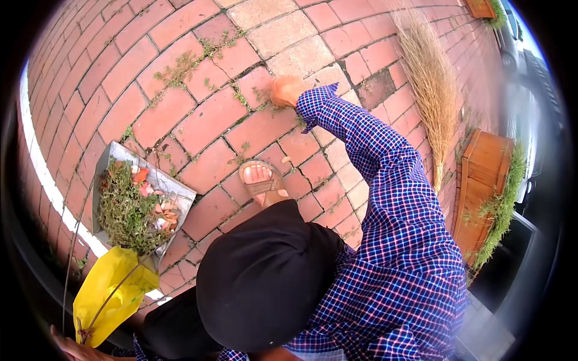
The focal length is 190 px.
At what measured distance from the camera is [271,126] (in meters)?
0.519

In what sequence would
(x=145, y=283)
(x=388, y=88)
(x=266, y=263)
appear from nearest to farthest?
(x=266, y=263), (x=145, y=283), (x=388, y=88)

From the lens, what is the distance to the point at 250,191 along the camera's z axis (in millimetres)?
528

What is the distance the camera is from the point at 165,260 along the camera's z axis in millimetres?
561

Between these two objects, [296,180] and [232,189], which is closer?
[232,189]

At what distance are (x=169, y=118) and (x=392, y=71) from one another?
824 mm

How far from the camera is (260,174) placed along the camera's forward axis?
520 millimetres

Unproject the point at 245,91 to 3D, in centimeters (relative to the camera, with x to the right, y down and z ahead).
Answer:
(-10.9, -23.2, 46.4)

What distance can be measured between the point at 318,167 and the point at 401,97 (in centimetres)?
49.4

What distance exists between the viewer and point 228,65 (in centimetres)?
42.2

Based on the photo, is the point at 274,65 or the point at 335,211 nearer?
the point at 274,65

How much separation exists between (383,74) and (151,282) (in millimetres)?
1123

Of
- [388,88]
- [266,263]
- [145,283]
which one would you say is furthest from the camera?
[388,88]

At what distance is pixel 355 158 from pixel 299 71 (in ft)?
1.101

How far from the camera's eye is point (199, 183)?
0.514 m

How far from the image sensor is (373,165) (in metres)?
0.313

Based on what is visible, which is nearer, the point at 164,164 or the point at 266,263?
the point at 266,263

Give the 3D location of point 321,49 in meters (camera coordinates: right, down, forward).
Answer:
(0.118, -0.404, 0.483)

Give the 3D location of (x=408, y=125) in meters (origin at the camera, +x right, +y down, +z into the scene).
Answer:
(0.567, -0.231, 0.690)

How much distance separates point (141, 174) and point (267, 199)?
395 mm

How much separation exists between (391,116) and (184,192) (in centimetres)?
81.0

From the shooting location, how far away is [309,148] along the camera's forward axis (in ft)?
1.904

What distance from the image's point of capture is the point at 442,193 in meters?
1.008
